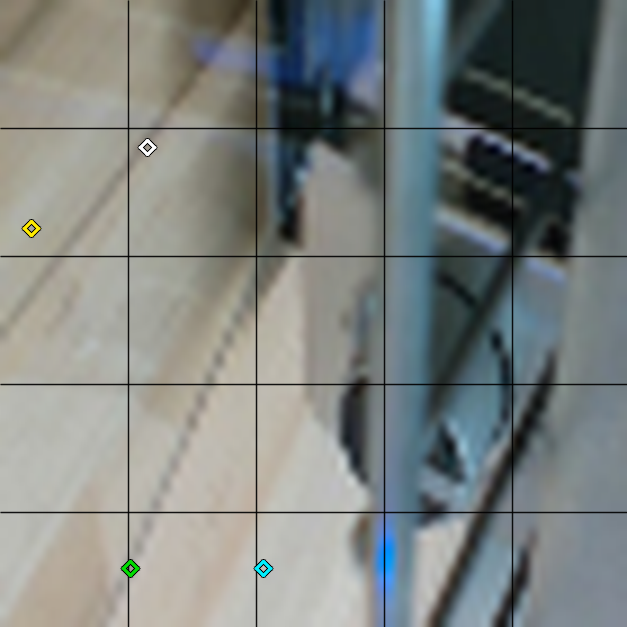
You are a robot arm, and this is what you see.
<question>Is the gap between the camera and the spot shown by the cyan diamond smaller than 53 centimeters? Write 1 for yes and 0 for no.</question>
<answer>1</answer>
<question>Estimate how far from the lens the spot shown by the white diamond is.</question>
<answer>22.1 centimeters</answer>
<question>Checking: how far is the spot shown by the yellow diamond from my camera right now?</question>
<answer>19.4 centimeters</answer>
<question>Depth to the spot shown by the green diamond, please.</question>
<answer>26.0 centimeters</answer>
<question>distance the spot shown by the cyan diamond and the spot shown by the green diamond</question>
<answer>9.2 centimeters</answer>
